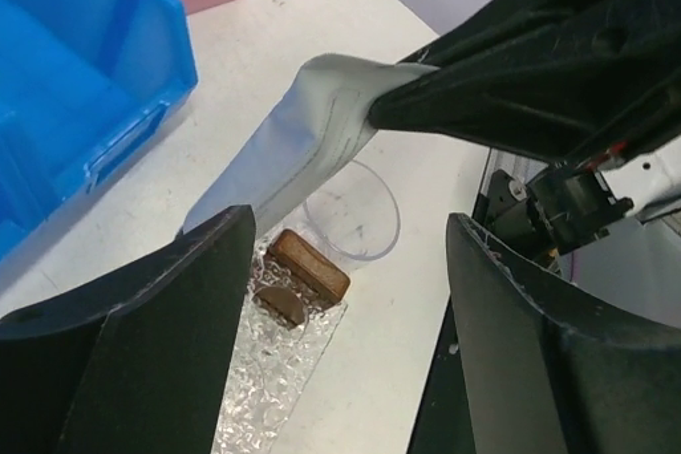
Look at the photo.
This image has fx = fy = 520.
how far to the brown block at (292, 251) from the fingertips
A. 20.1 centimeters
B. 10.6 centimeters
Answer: A
